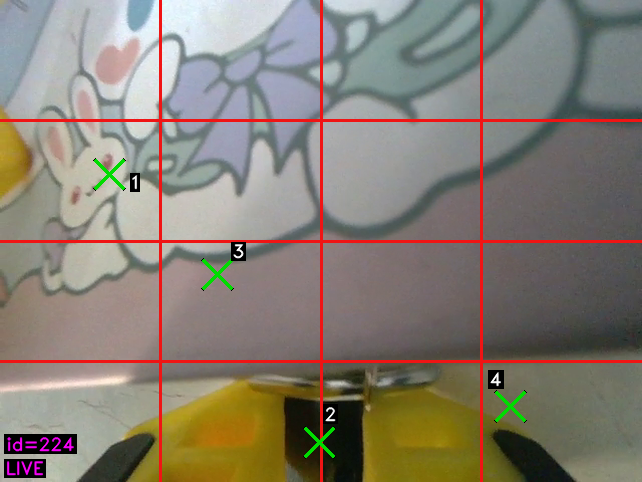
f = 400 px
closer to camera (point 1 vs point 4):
point 1
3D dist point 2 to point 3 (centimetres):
5.8
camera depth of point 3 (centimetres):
3.3
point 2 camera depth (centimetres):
7.7
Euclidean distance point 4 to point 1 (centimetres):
8.8
